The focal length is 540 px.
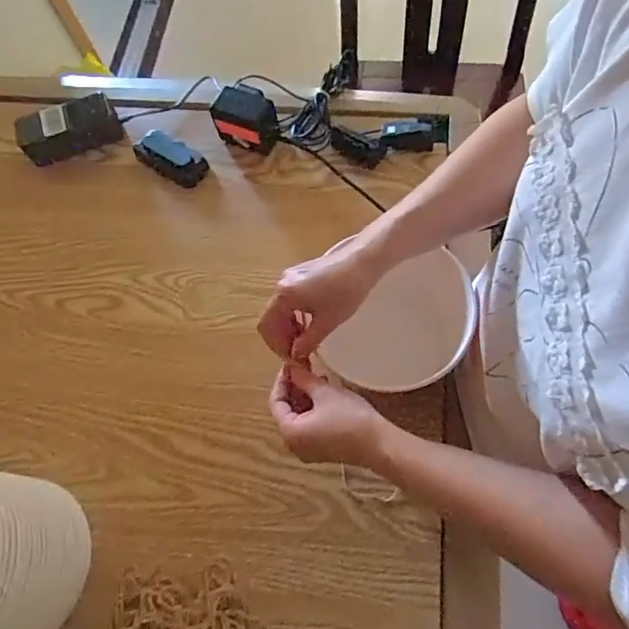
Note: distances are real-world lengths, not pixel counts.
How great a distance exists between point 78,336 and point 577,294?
22.75 inches

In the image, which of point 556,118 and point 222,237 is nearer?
point 556,118

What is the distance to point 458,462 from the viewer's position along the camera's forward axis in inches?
16.47

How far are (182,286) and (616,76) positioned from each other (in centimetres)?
53.5

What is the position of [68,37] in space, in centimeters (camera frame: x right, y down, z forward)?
(-64.2, -72.6, 139.4)

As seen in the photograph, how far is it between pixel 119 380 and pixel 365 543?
1.082ft

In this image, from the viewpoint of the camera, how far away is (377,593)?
553mm

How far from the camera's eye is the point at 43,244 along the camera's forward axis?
0.74m

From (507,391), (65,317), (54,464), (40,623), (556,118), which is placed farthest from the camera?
(65,317)

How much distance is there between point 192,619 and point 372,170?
1.817ft

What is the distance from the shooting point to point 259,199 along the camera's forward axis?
730 mm

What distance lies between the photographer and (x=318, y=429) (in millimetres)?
436

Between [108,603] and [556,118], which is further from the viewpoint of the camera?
[108,603]

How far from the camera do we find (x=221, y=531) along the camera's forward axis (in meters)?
0.58

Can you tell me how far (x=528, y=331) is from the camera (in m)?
0.37

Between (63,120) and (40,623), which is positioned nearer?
(40,623)

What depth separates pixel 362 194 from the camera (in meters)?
0.72

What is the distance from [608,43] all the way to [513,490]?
12.19 inches

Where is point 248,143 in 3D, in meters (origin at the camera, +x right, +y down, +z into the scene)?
(-0.091, -0.239, 0.738)

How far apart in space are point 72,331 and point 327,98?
46.3 centimetres

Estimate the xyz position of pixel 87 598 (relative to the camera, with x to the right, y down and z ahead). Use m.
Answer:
(-0.220, 0.275, 0.569)

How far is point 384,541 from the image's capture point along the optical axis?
0.57 m

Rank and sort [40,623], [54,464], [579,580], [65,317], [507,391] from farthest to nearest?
1. [65,317]
2. [54,464]
3. [40,623]
4. [507,391]
5. [579,580]
